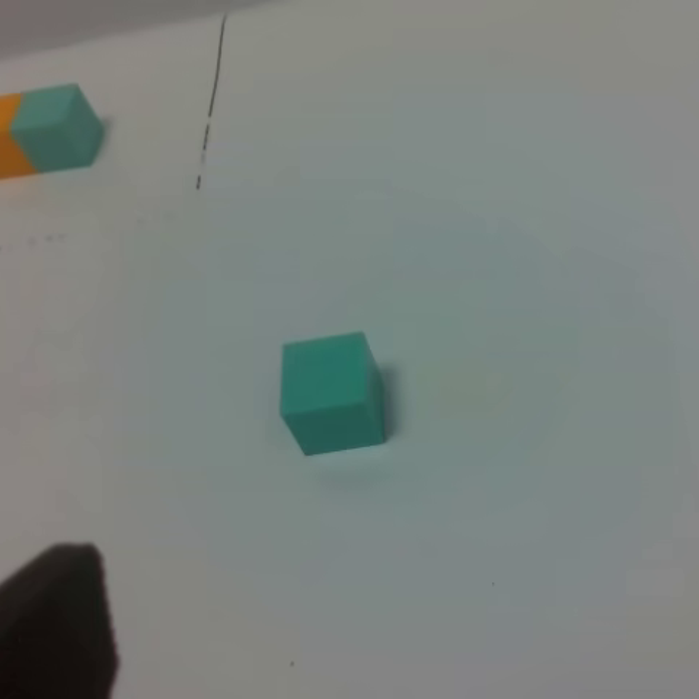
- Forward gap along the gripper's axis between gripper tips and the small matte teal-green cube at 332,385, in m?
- Approximately 0.27 m
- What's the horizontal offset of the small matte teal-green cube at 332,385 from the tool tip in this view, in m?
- 0.03 m left
